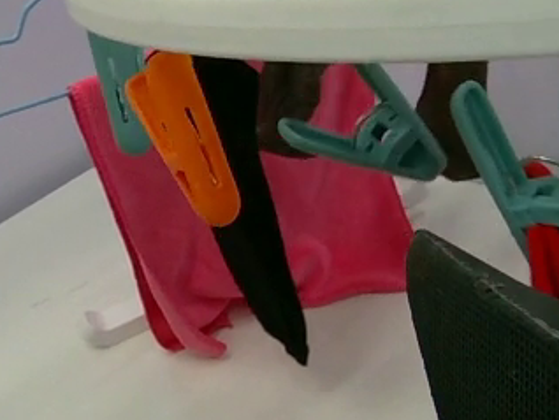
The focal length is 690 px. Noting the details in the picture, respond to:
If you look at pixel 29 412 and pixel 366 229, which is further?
pixel 366 229

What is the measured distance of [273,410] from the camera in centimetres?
53.1

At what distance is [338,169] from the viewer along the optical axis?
629mm

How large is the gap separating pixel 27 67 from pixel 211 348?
49.1 centimetres

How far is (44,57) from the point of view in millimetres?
867

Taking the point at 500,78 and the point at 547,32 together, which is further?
the point at 500,78

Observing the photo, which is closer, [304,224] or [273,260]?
[273,260]

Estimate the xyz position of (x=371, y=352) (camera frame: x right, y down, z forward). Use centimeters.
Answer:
(7.2, 11.2, 56.4)

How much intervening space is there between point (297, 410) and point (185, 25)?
404 mm

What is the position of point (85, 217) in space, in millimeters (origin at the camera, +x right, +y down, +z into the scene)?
(-240, 9, 832)

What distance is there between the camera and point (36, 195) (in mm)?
913

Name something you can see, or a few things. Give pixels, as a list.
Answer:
- ring (435,9)
- black sock (250,187)

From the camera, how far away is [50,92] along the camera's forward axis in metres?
0.887

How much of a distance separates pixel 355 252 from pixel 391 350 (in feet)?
0.348

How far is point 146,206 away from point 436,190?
0.349 metres

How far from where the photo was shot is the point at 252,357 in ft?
1.910

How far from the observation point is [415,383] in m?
0.530

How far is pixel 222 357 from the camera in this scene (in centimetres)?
58.8
